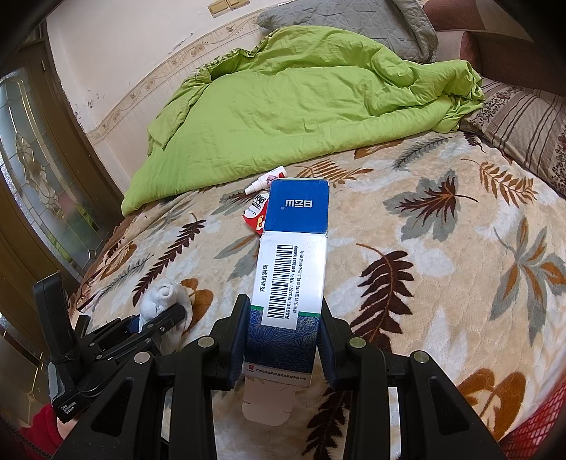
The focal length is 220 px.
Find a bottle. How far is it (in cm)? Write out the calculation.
Position in the image: (264, 181)
Edge pixels: (245, 194), (284, 169)
Size in pixels = √((284 - 245)² + (194 - 169)²) = 46 px
Real size ≈ 9.9 cm
Depth = focal length × real size / size in pixels = 220 × 9.9 / 46 = 47.3 cm
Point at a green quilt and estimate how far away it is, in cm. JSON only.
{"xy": [313, 91], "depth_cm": 50.0}
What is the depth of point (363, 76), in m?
0.450
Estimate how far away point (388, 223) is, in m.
0.259
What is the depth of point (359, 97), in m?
0.475
